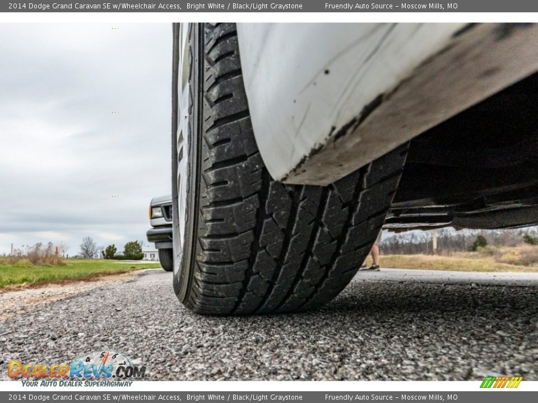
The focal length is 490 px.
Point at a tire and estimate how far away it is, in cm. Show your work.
Position in the image: (259, 209)
Endpoints: (189, 30), (312, 308)
Apparent span = sqrt((312 - 189)^2 + (308 - 30)^2) = 304 px
Physical span ≈ 50.0 cm
Distance = focal length * physical span / apparent span = 490 * 50.0 / 304 = 80.6 cm
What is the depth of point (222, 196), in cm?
77.1
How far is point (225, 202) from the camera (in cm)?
77.9
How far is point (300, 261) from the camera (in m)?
0.851
